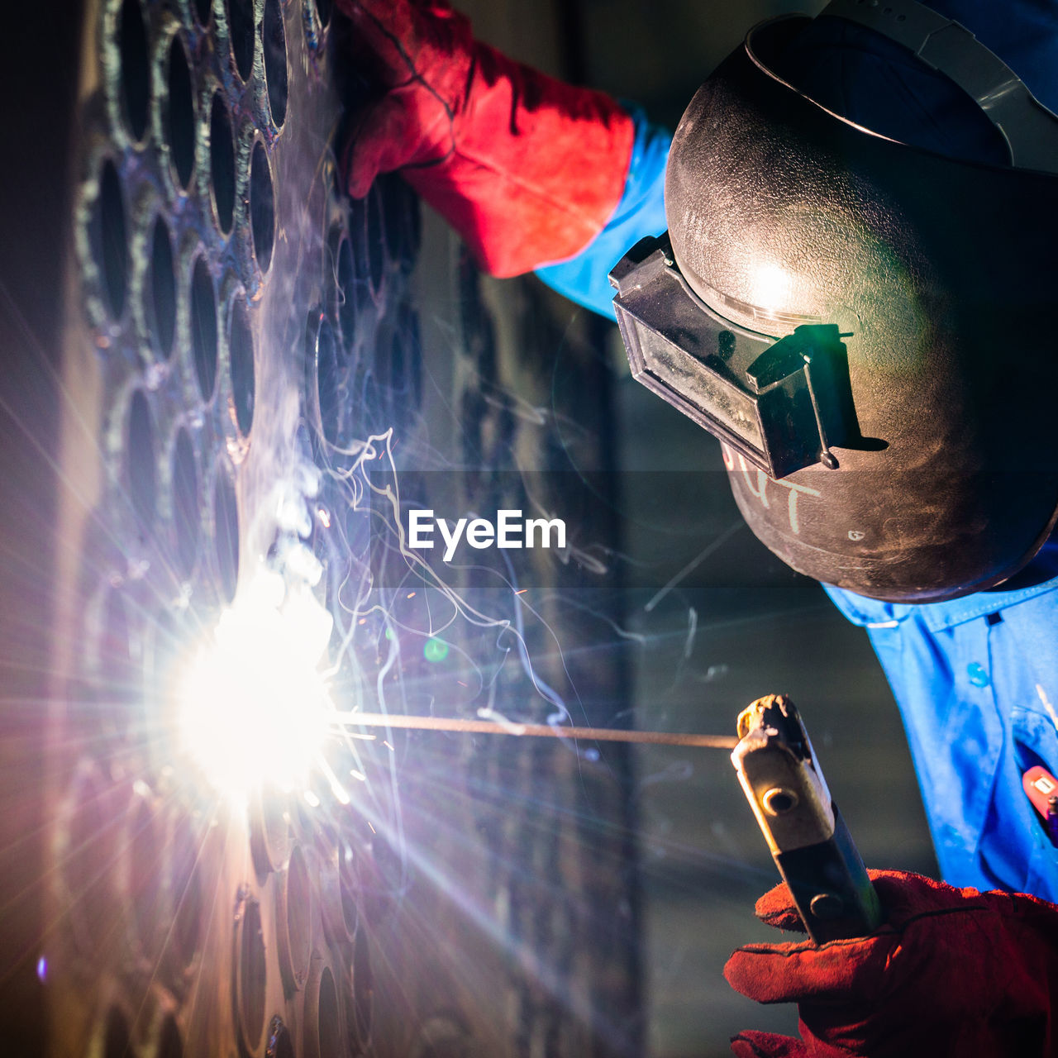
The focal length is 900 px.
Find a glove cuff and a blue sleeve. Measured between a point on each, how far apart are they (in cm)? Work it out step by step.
Glove cuff: at (527, 166), depth ≈ 64.2 cm
Blue sleeve: at (619, 226), depth ≈ 68.0 cm
Difference in the image plane ≈ 7.6 cm
Depth difference = 68.0 − 64.2 = 3.8 cm
Total distance = √(difference in the image plane² + depth difference²) = √(7.6² + 3.8²) = 8.5 cm
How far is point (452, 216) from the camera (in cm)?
65.9
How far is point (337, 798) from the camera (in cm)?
50.6
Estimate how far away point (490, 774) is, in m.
0.652
